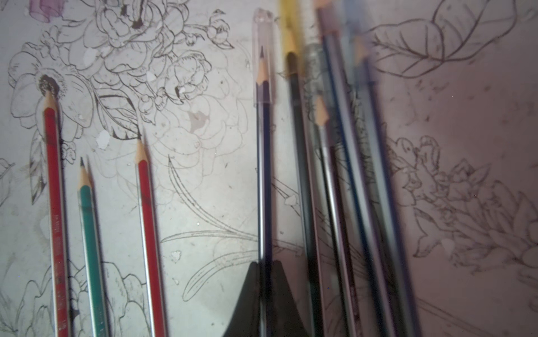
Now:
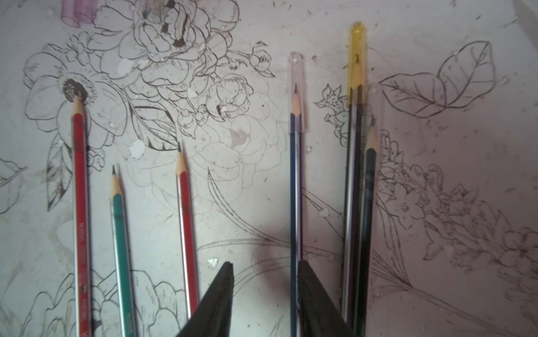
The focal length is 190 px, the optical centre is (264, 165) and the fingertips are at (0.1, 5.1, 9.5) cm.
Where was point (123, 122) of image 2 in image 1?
[90, 113]
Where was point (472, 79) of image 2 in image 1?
[481, 19]
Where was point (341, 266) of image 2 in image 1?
[311, 262]
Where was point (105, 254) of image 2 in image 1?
[79, 246]
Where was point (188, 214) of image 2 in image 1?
[148, 204]
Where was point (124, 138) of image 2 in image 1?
[91, 130]
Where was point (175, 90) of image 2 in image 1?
[135, 75]
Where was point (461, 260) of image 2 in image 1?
[465, 258]
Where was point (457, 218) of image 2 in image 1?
[459, 204]
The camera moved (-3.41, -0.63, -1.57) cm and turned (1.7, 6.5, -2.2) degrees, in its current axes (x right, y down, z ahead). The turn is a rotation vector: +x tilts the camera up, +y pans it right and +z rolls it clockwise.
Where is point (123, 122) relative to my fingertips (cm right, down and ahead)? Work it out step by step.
Same point in image 1: (90, 113)
Lens distortion: small
Without the rotation = (90, 113) rotated by (-1.7, -6.5, 2.2) degrees = (50, 105)
Parallax in x = 50 − 123 = -73 px
Pixels from centre = 50 − 264 = -214 px
Depth = (focal length × move right − pixels from centre × move ahead) ÷ parallax = (190 × (-3.41) − (-214) × (-1.57)) ÷ (-73) = (-647.9 − 335.98) ÷ (-73) = -983.88 ÷ (-73) = 13.5 cm
Right of the camera ≈ -10.1 cm
Down from the camera ≈ -2.8 cm
Offset = (right, down, depth) − fingertips = (-10.1, -2.8, 13.5) − (0.1, 5.1, 9.5) = (-10.2, -7.9, 4.0) cm
Between the fingers? no
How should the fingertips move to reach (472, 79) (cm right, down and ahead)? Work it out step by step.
Same point in image 1: (481, 19)
Lens distortion: small
Without the rotation = (481, 19) rotated by (-1.7, -6.5, 2.2) degrees = (438, 50)
Parallax in x = 438 − 472 = -34 px
Pixels from centre = 438 − 264 = 174 px
Depth = (focal length × move right − pixels from centre × move ahead) ÷ parallax = (190 × (-3.41) − 174 × (-1.57)) ÷ (-34) = (-647.9 − (-273.18)) ÷ (-34) = -374.72 ÷ (-34) = 11.0 cm
Right of the camera ≈ 12.1 cm
Down from the camera ≈ -4.6 cm
Offset = (right, down, depth) − fingertips = (12.1, -4.6, 11.0) − (0.1, 5.1, 9.5) = (12.0, -9.7, 1.5) cm
Between the fingers? no
